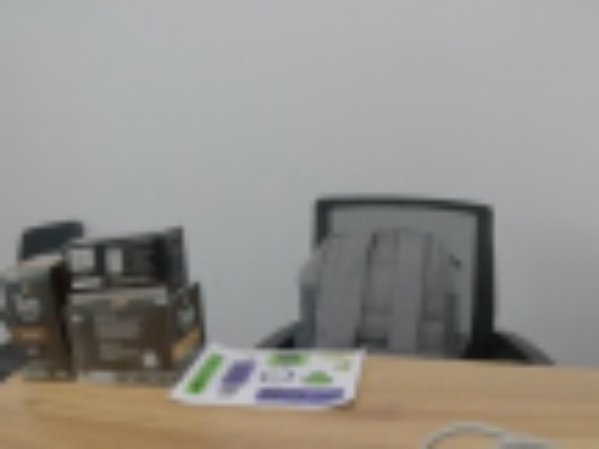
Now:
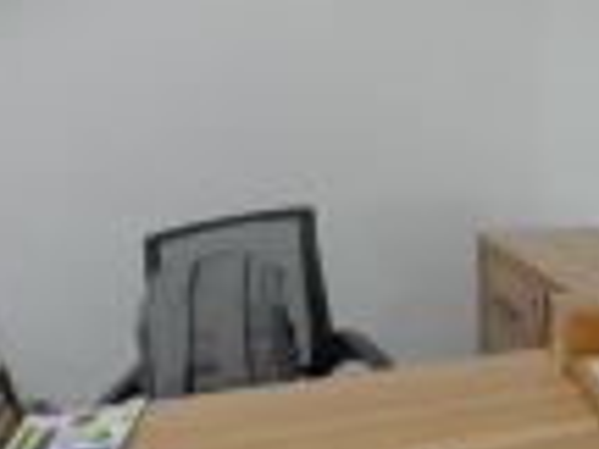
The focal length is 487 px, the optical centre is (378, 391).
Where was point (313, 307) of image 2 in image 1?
[478, 302]
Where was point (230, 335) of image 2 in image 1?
[406, 311]
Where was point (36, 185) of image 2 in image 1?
[183, 128]
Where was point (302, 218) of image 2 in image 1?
[479, 215]
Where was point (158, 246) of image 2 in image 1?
[328, 212]
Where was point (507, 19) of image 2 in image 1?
out of view
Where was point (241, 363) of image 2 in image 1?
[412, 340]
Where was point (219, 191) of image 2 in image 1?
[377, 173]
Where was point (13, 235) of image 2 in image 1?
[149, 173]
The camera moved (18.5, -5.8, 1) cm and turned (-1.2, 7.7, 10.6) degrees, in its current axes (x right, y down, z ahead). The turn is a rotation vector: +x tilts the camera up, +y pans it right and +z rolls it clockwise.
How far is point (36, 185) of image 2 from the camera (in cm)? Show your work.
In image 1: (183, 128)
Lens distortion: too large to triangulate
Depth ≈ 124.0 cm
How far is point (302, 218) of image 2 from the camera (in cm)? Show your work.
In image 1: (479, 215)
Lens distortion: too large to triangulate
Depth ≈ 103.7 cm
